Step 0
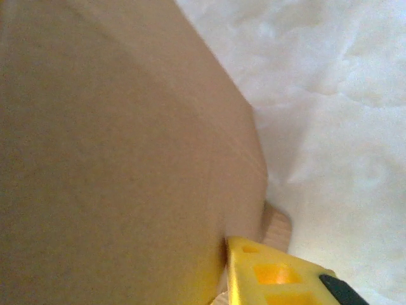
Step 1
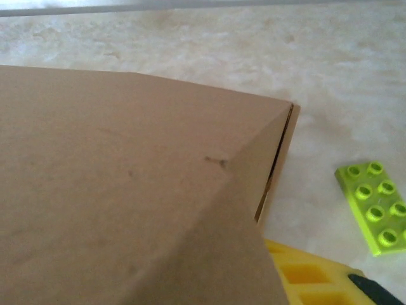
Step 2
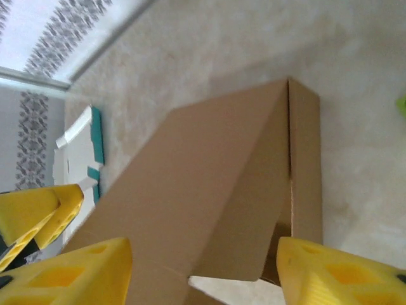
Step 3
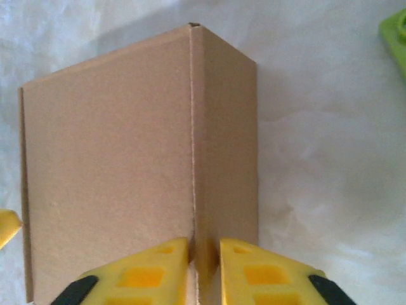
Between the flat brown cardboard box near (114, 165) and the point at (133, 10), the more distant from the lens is the point at (133, 10).
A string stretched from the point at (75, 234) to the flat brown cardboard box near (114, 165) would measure 52mm.
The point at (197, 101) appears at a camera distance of 87mm.
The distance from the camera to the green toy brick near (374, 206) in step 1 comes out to 164mm.
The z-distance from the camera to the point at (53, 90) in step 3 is 141mm.
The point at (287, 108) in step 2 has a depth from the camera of 179mm.
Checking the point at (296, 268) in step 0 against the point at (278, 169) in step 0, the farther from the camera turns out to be the point at (278, 169) in step 0.
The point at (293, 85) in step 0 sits 159mm from the camera.
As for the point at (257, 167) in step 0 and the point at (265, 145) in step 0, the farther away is the point at (265, 145) in step 0.
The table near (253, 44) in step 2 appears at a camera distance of 269mm.
